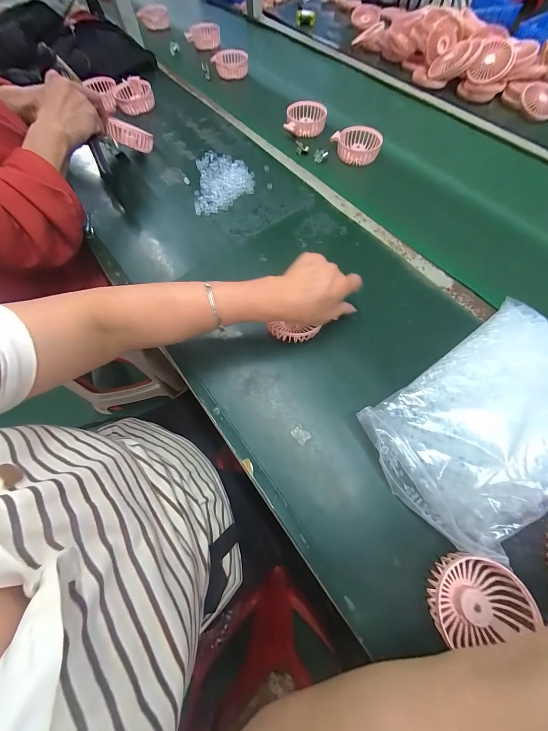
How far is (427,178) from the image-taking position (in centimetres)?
53.2

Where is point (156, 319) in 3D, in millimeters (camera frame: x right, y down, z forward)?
(-132, -52, 276)

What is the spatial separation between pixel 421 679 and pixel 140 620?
22.7 centimetres

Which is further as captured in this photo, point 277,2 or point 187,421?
point 277,2

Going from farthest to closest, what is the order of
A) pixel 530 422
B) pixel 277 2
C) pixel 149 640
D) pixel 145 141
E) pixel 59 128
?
pixel 277 2, pixel 145 141, pixel 59 128, pixel 530 422, pixel 149 640

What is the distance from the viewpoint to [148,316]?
0.274 metres

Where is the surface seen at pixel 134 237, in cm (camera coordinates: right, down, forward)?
(-26.1, -24.0, 46.3)

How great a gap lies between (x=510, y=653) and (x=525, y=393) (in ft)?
0.760

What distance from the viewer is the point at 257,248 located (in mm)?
435

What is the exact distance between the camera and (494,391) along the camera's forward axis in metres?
0.286

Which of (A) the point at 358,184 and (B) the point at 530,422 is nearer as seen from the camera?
(B) the point at 530,422

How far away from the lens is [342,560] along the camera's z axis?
0.880ft

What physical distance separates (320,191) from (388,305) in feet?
0.974

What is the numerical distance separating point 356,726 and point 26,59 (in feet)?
5.186

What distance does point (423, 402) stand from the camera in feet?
1.025

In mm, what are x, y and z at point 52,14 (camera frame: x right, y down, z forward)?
(-718, -1139, 802)

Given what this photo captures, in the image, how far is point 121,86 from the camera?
2.041 feet

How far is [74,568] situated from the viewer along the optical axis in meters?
0.162

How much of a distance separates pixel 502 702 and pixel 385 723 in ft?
0.274

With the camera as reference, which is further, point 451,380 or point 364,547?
point 451,380

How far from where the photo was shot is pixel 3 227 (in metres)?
0.335

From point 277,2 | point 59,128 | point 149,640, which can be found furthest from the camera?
point 277,2

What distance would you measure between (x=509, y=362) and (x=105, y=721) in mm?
441
